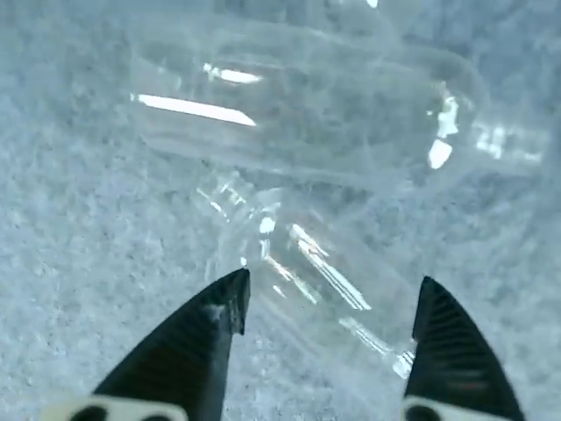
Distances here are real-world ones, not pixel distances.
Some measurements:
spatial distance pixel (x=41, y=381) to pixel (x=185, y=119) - 158 mm
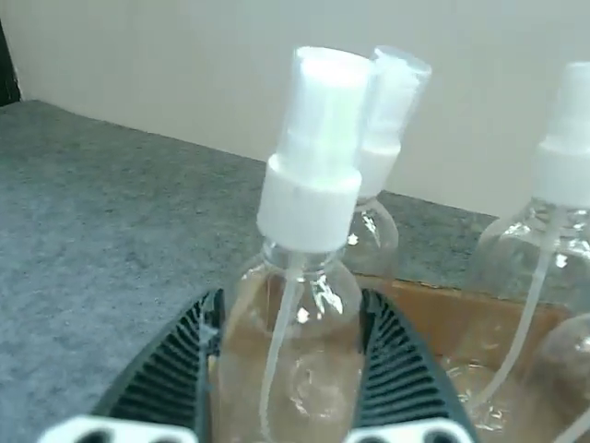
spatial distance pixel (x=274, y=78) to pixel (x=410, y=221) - 187 mm
